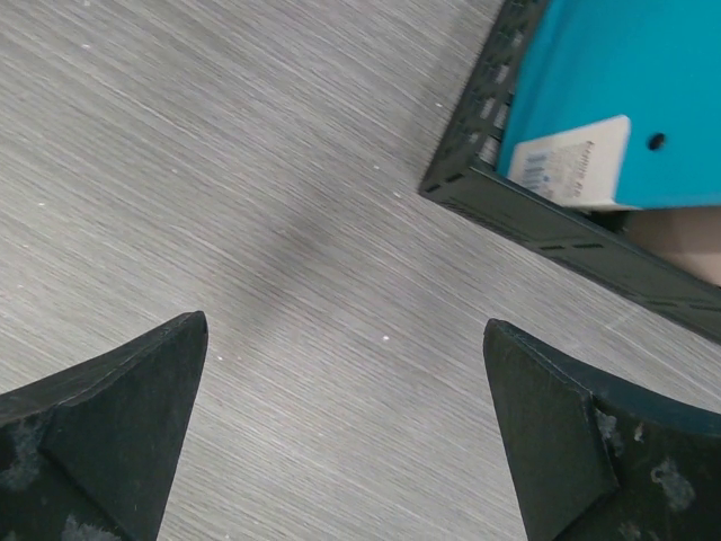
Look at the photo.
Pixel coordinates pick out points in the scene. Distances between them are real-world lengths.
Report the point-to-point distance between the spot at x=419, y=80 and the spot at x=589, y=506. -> 279 millimeters
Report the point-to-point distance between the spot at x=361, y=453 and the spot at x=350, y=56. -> 251 millimeters
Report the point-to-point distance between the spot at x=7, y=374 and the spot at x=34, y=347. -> 22 millimeters
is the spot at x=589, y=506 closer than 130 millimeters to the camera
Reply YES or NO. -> YES
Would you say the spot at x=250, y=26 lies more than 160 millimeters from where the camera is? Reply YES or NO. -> YES
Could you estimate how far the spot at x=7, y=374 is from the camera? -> 277 millimeters
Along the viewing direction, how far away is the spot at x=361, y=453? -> 310 millimeters
